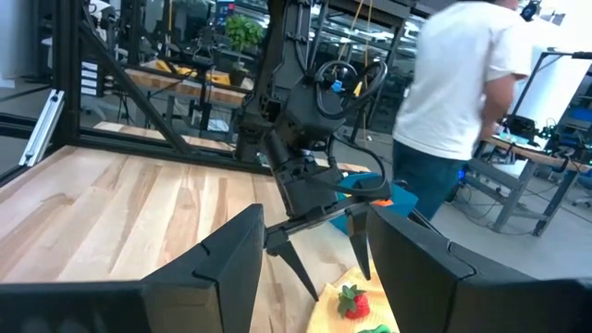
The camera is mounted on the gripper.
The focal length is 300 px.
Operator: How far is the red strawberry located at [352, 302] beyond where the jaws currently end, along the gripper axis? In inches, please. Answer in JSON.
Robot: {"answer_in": 6.7}
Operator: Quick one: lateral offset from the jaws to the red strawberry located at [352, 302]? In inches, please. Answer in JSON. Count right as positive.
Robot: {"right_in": 2.2}
